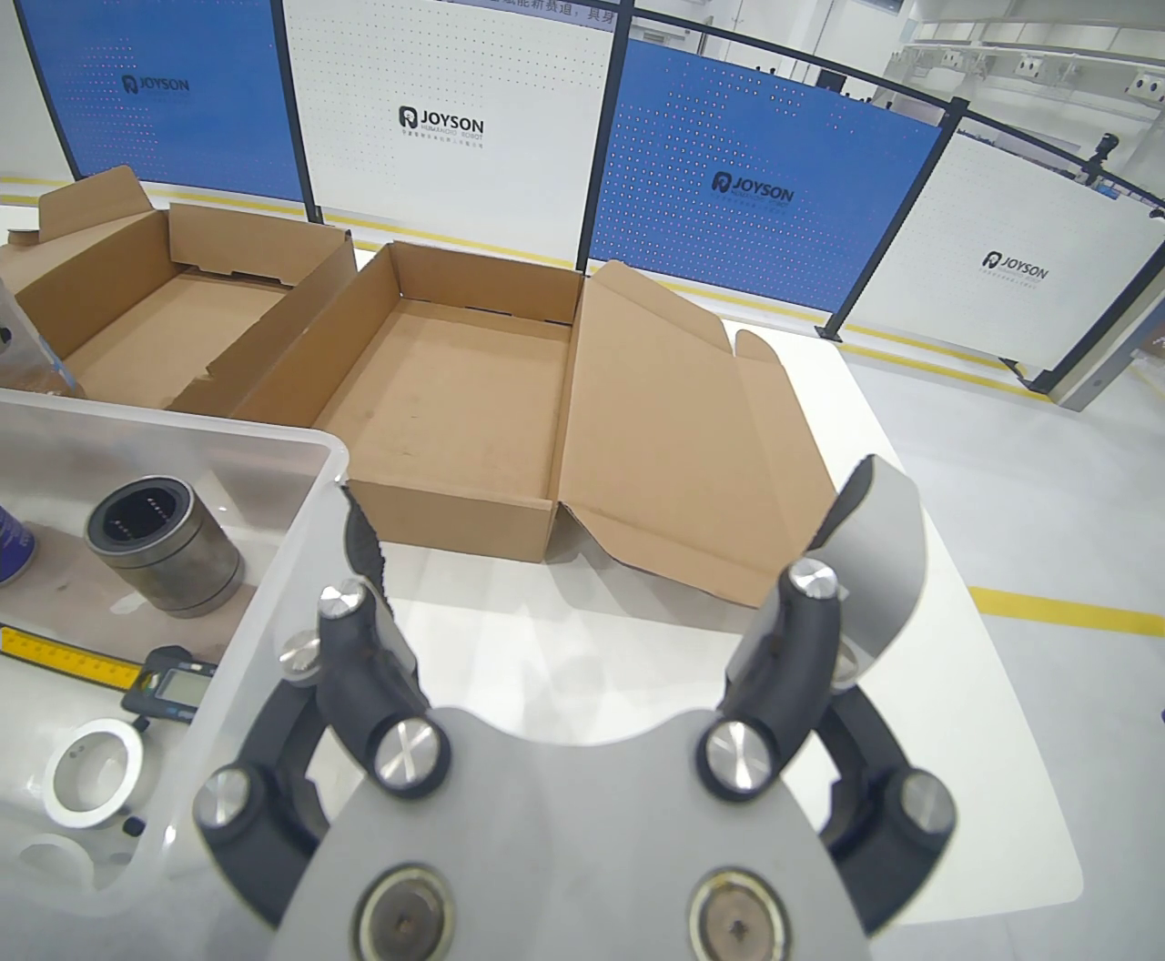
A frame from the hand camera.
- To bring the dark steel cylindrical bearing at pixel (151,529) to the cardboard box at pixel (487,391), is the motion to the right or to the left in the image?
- Right
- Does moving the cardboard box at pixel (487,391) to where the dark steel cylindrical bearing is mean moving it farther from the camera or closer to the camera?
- Closer
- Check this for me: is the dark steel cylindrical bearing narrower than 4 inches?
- Yes
